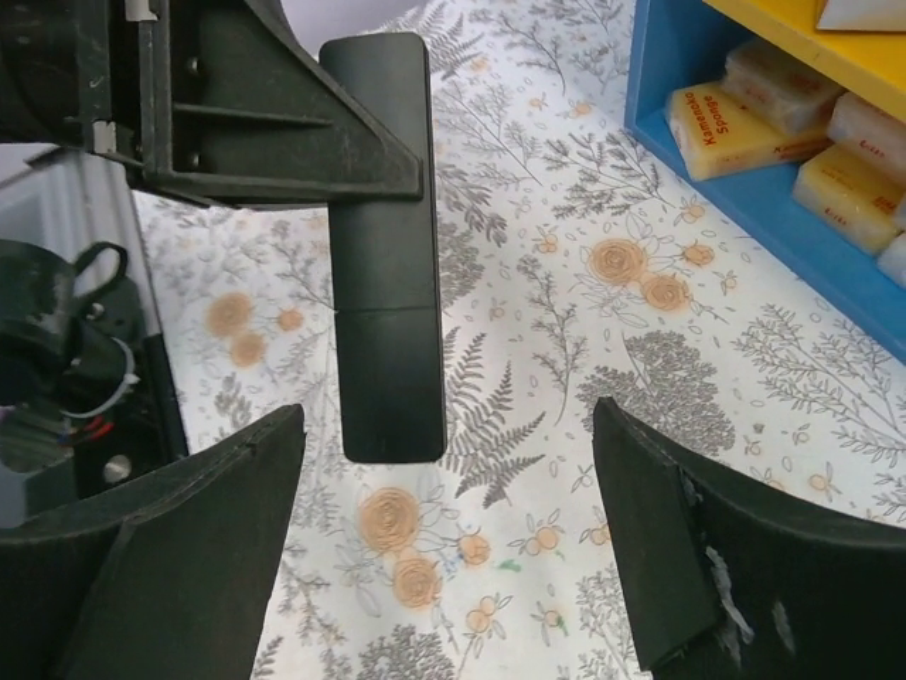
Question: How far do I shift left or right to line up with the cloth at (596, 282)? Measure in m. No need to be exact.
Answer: About 0.10m right.

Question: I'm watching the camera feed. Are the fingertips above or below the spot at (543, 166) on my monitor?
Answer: In the photo, the fingertips are below the spot at (543, 166).

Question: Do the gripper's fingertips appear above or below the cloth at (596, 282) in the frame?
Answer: The gripper's fingertips appear below the cloth at (596, 282) in the frame.

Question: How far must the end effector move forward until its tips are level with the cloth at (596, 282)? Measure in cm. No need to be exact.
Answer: 21cm forward.

